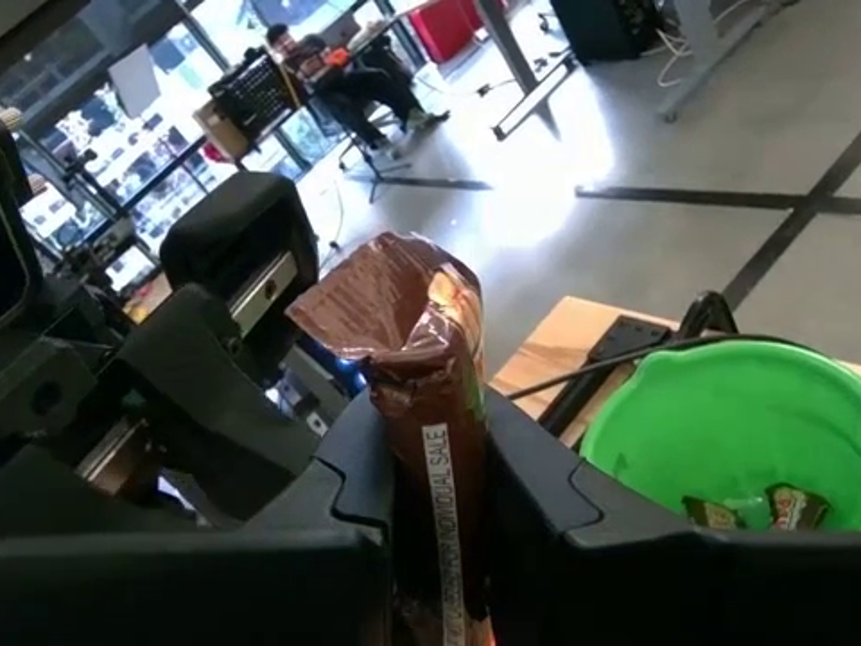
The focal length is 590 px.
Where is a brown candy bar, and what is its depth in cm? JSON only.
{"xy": [800, 508], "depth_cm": 38.3}
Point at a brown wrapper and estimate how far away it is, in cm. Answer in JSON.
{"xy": [390, 311], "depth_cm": 7.2}
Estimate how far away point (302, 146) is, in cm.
433.6
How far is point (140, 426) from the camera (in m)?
0.140
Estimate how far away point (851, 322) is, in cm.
139.6
